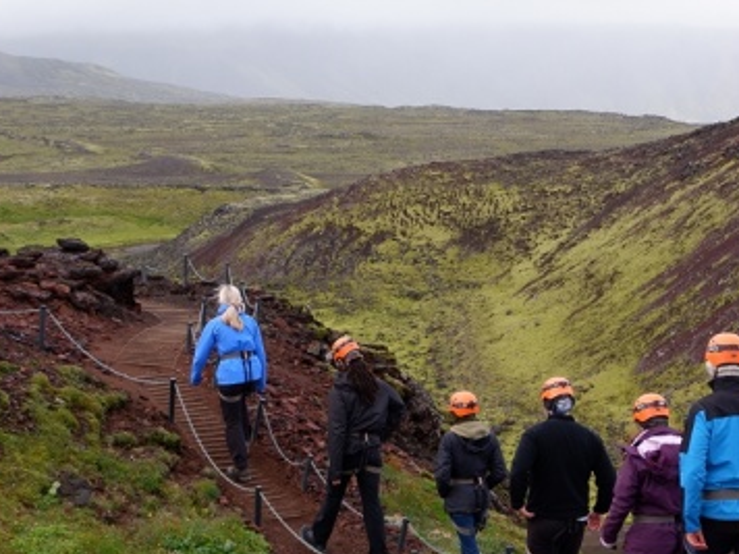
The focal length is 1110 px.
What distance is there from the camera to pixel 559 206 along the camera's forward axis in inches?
2466

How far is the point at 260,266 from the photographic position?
6330 centimetres

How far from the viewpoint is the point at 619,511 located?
893 cm

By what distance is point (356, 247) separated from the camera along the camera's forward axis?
62730 millimetres

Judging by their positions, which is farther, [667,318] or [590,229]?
[590,229]

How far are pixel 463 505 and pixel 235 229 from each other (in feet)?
200

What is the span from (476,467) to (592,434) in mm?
1616

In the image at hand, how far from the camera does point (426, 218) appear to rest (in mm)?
64567

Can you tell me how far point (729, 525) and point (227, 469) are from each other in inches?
469

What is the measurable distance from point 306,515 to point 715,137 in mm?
48950

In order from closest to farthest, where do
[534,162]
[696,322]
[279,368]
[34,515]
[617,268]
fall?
[34,515] < [279,368] < [696,322] < [617,268] < [534,162]

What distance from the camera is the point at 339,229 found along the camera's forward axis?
64.7 metres

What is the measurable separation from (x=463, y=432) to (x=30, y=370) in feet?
35.1

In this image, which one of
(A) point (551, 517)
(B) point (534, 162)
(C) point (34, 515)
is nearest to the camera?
(A) point (551, 517)

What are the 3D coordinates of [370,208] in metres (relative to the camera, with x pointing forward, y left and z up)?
(66.43, -0.03, 4.07)

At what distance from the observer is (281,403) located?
22.1m

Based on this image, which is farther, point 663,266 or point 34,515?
point 663,266

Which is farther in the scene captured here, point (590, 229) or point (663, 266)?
point (590, 229)

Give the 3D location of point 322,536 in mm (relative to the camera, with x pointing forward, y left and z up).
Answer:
(15587, 668, -3678)

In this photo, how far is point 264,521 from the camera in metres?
17.3

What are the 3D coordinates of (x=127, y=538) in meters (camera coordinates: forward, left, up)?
(15.65, 3.46, -3.74)

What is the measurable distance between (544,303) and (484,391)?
389 inches

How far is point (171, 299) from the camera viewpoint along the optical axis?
33.3 m
